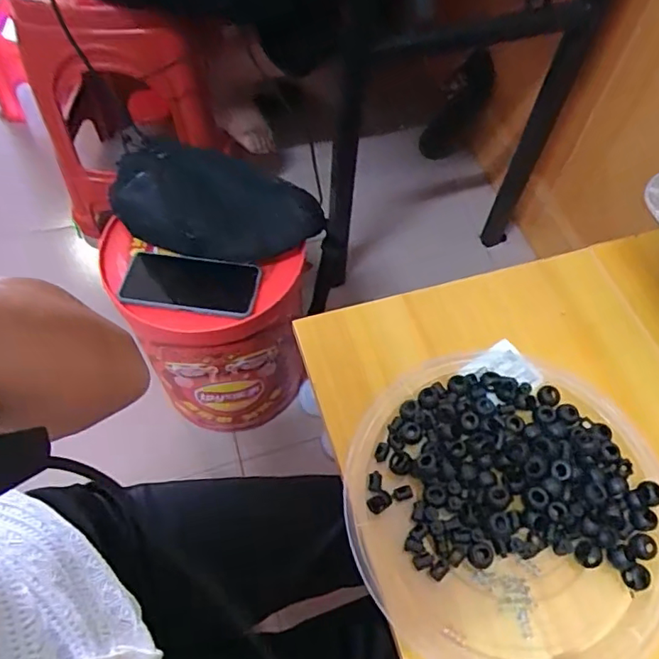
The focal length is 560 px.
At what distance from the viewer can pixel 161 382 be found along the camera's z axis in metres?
0.874

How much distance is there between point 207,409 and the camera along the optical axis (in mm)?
870

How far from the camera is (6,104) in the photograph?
1.188 m

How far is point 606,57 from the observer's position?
851mm

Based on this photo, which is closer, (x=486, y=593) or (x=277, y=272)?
(x=486, y=593)

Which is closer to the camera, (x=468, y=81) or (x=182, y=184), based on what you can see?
(x=182, y=184)

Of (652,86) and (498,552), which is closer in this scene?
(498,552)

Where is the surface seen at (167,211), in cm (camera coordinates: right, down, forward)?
(-20.7, -15.1, 71.0)

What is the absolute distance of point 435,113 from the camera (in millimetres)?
1301

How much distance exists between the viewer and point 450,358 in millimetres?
474

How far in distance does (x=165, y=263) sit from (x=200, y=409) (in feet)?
0.865

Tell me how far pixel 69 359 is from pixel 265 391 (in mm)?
614

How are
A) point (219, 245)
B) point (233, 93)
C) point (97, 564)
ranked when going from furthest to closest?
point (233, 93) > point (219, 245) > point (97, 564)

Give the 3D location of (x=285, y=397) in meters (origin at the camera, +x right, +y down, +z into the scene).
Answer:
(-0.074, 0.113, 0.931)

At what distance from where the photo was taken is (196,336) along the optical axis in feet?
2.217

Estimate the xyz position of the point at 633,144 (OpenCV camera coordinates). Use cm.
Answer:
(53.6, -32.6, 98.3)

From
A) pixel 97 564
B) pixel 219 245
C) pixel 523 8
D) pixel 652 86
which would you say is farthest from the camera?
pixel 652 86

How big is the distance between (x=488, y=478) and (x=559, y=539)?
0.205 feet

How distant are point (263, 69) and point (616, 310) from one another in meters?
0.792

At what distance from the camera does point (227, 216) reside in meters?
0.695

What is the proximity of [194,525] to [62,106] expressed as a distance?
769 mm

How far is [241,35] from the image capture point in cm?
92.9

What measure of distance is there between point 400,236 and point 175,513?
868 mm
